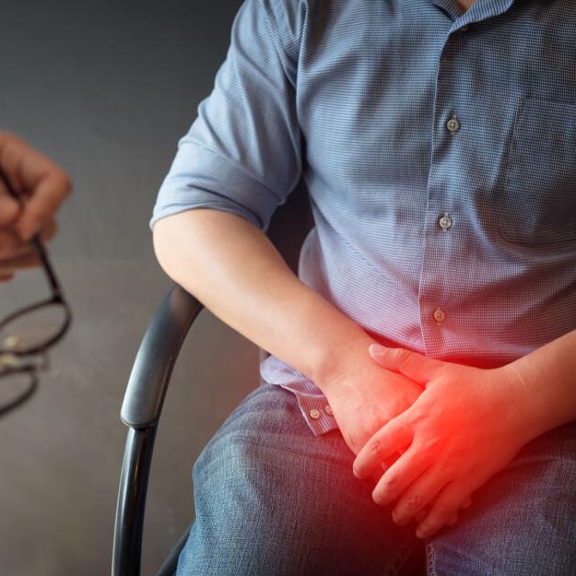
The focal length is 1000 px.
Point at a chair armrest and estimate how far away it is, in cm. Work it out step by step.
Position in the image: (158, 358)
Opposite edges: (132, 426), (183, 289)
Apparent size = √((183 − 132)² + (426 − 289)²) = 146 px
Real size ≈ 14.9 cm
Distance from the camera = focal length × real size ÷ apparent size = 1000 × 14.9 ÷ 146 = 102.1 cm
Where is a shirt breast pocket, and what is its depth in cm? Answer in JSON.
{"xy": [566, 170], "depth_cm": 98.4}
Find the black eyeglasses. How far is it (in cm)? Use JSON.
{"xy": [3, 337], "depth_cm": 53.3}
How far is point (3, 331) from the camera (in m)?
0.534
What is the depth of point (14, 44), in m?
0.839
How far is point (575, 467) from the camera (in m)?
0.938
